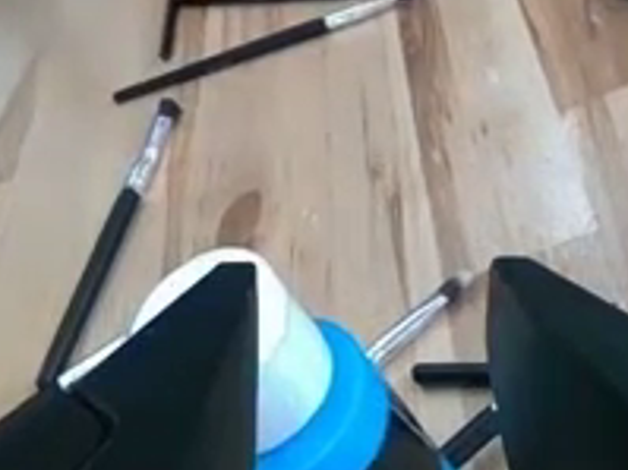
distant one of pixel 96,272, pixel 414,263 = Pixel 96,272
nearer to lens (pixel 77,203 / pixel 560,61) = Pixel 560,61
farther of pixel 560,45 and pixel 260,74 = Pixel 260,74
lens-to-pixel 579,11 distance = 0.34 m
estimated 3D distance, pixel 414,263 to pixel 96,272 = 0.12 m
